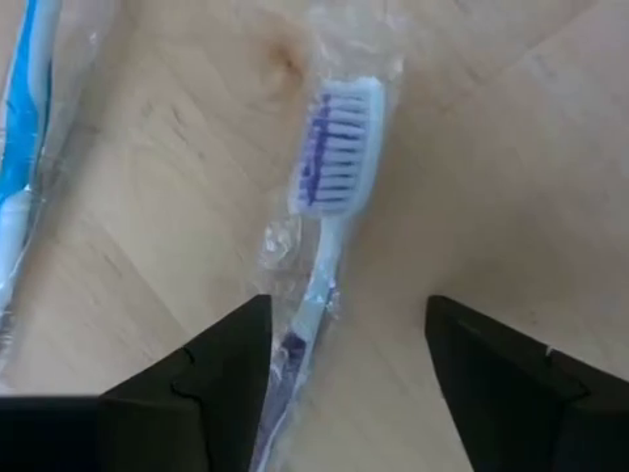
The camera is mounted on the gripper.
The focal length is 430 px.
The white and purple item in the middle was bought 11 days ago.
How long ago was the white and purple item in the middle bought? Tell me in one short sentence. It was bought 11 days ago.
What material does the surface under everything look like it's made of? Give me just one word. Wood
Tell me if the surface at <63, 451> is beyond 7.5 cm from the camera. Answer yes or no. no
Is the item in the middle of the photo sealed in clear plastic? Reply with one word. Yes
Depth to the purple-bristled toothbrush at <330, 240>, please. about 9 cm
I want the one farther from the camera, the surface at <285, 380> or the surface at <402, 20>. the surface at <285, 380>
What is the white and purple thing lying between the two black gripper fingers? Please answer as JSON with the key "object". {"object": "toothbrush"}
